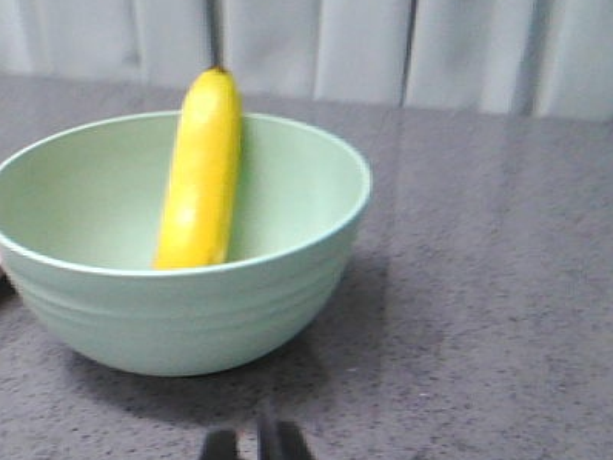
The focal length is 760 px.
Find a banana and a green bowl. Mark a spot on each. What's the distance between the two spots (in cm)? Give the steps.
Banana: at (194, 226), depth ~ 41.7 cm
Green bowl: at (76, 202), depth ~ 45.4 cm
Offset in the image plane ~ 7.5 cm
Depth offset = 45.4 - 41.7 = 3.7 cm
Straight-line distance = sqrt(offset in the image plane**2 + depth offset**2) = sqrt(7.5**2 + 3.7**2) = 8.4 cm
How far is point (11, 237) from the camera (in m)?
0.39
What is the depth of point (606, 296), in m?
0.46
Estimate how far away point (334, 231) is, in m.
0.33
